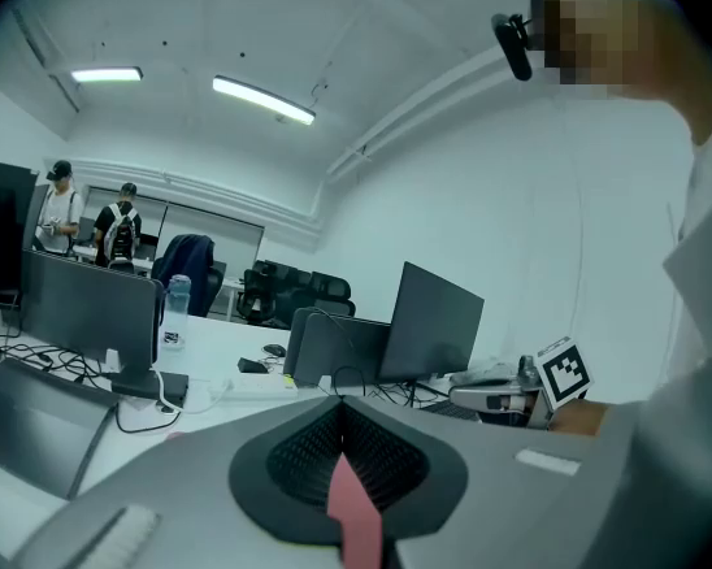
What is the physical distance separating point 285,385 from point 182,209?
3.720 metres

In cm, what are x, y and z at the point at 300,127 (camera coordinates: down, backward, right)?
(-236.1, -245.4, -77.2)

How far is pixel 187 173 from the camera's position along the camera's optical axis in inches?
85.16

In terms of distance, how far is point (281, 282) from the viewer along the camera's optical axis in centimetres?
190.0

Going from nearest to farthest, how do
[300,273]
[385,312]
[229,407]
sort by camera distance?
1. [229,407]
2. [385,312]
3. [300,273]

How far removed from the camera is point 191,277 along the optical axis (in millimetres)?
976

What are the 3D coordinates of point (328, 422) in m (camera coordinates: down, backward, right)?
(0.068, -0.083, -0.013)

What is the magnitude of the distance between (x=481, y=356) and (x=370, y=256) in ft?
4.919

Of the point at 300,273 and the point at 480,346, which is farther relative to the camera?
the point at 300,273

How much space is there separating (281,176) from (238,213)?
0.954 m

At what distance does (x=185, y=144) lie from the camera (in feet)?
6.750

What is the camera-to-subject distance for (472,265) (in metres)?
1.220

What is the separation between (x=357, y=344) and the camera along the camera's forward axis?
2.052 feet

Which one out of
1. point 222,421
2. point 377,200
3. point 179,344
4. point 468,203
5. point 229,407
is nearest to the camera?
point 222,421

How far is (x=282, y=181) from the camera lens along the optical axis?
2.916m

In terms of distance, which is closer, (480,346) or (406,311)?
(406,311)

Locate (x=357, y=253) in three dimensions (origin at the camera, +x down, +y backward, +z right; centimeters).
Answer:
(-38.1, -242.8, 2.6)

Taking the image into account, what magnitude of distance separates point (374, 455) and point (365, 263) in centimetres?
219.5

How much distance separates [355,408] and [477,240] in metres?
1.448

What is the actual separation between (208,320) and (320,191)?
2.758 metres

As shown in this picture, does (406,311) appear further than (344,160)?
No

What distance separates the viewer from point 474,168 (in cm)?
132.3

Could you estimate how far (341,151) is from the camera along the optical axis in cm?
285.6
